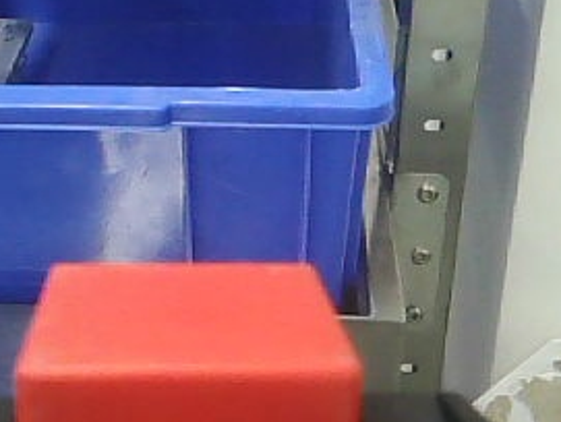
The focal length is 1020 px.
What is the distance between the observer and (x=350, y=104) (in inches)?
20.07

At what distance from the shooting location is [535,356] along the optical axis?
83.1cm

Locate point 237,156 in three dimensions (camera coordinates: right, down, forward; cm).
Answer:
(-2.3, -2.9, 53.3)

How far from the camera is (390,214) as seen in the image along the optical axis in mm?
699

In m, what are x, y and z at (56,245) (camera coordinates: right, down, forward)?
(-0.126, 0.019, 0.571)

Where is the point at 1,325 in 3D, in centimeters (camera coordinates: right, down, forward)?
(-15.6, 6.4, 56.5)

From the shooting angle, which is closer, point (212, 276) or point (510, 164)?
point (212, 276)

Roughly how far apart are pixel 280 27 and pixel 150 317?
85.8 cm

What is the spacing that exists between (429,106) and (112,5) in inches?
15.29

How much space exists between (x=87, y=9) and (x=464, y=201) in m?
0.383

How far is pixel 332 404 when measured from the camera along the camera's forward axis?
9.6 cm

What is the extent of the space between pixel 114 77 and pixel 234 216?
1.121ft

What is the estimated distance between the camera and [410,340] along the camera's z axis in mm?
747

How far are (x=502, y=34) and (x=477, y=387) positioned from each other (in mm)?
292

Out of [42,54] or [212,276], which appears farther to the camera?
[42,54]

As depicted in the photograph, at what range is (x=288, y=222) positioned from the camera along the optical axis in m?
0.561

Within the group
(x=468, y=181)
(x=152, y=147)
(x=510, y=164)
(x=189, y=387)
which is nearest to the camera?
(x=189, y=387)

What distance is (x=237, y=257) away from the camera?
0.577 m

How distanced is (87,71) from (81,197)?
34.2cm

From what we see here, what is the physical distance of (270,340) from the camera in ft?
0.320

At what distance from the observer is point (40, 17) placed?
949 mm

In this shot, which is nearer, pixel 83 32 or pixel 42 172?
pixel 42 172

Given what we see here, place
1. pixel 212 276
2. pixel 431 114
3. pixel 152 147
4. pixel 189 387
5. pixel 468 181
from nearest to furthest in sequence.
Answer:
1. pixel 189 387
2. pixel 212 276
3. pixel 152 147
4. pixel 431 114
5. pixel 468 181
